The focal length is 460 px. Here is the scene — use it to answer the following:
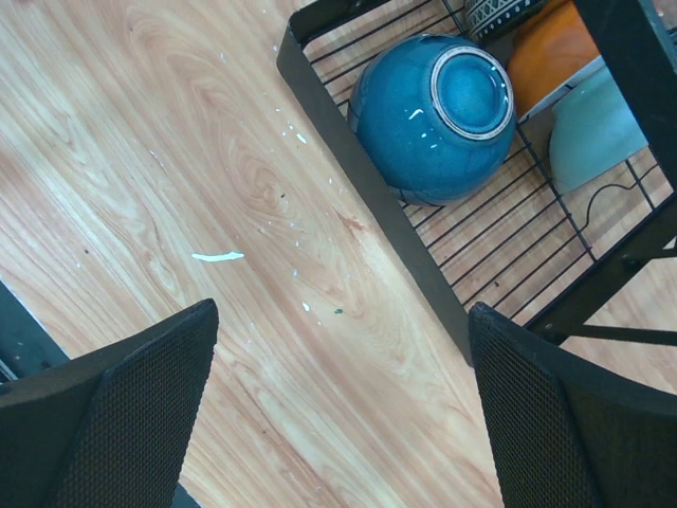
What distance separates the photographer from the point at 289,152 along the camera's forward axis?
34.0 cm

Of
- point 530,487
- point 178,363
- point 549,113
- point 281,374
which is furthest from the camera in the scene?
point 549,113

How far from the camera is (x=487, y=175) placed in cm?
30.8

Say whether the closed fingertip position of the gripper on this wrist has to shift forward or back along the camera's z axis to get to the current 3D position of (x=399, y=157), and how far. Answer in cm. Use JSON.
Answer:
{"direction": "forward", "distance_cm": 14.9}

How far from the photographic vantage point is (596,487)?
68 mm

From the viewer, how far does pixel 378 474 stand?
0.343m

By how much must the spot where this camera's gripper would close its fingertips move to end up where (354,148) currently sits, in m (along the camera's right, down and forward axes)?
(0.010, -0.087, 0.147)

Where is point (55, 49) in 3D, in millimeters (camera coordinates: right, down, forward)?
(-183, -133, 300)

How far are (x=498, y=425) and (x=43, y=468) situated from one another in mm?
98

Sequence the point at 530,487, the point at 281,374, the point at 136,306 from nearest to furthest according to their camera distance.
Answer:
the point at 530,487
the point at 136,306
the point at 281,374

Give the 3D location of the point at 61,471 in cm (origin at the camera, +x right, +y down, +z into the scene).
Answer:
(-4.5, 3.5, 7.6)

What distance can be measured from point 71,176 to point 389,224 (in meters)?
0.211

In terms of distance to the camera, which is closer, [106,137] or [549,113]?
[106,137]

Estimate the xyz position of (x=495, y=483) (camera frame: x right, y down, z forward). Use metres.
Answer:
(0.131, 0.190, 0.371)

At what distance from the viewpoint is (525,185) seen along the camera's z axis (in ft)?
1.306

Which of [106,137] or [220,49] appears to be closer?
[106,137]

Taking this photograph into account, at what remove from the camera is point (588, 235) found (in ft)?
1.366

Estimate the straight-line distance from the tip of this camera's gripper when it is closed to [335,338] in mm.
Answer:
196

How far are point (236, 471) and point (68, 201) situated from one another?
0.210 metres

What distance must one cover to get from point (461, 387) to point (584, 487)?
31.2 centimetres

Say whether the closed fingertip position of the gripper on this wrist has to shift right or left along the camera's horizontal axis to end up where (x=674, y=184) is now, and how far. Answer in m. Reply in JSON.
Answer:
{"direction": "right", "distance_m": 0.106}

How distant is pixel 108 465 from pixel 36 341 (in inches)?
9.77

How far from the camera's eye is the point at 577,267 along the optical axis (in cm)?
40.9

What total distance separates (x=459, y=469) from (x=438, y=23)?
14.61 inches

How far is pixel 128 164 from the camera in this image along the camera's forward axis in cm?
30.8

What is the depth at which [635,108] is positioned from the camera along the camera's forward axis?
0.135m

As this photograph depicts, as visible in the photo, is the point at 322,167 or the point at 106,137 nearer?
the point at 106,137
